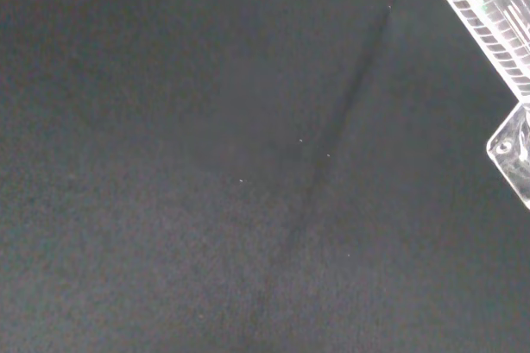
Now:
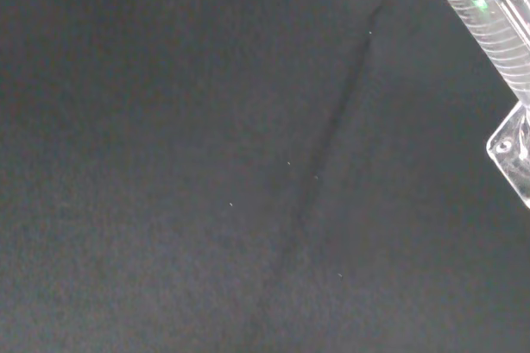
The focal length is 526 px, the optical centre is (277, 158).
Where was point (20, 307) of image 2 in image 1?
[25, 279]
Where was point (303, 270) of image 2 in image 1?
[311, 248]
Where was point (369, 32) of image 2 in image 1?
[389, 6]
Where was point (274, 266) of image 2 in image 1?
[282, 243]
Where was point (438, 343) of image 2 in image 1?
[444, 323]
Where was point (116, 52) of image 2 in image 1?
[125, 19]
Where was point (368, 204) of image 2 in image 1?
[379, 183]
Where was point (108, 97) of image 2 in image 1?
[117, 66]
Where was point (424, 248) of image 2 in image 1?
[434, 229]
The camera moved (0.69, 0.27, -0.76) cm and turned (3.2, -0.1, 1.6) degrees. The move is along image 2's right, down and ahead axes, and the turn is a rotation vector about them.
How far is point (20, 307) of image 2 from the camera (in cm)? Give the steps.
Match in image 1: (25, 279)
Lens distortion: small
Without the rotation = (25, 279) rotated by (-3.2, 0.1, -1.6) degrees = (26, 317)
Disparity in y = 317 - 307 = 10 px
Pixels from centre = 317 - 158 = 159 px
Depth = (focal length * move down - pixels from centre * move ahead) / disparity = (526 * 0.27 - 159 * (-0.76)) / 10 = (142.02 - (-120.84)) / 10 = 262.86 / 10 = 26.3 cm
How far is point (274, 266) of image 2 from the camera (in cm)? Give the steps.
Match in image 1: (282, 243)
Lens distortion: small
Without the rotation = (282, 243) rotated by (-3.2, 0.1, -1.6) degrees = (286, 273)
Disparity in x = 286 - 274 = 12 px
Pixels from centre = 286 - 277 = 9 px
Depth = (focal length * move right - pixels from centre * move ahead) / disparity = (526 * 0.69 - 9 * (-0.76)) / 12 = (362.94 - (-6.84)) / 12 = 369.78 / 12 = 30.8 cm
